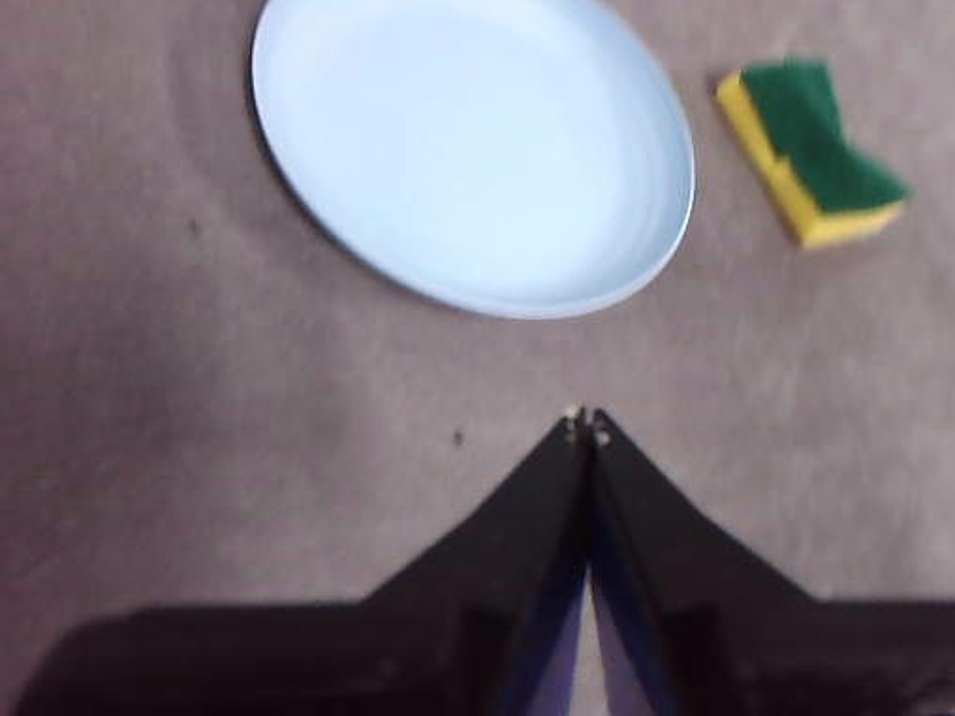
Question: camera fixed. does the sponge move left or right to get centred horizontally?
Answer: Left.

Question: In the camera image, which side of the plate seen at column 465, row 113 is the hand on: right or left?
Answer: Right.

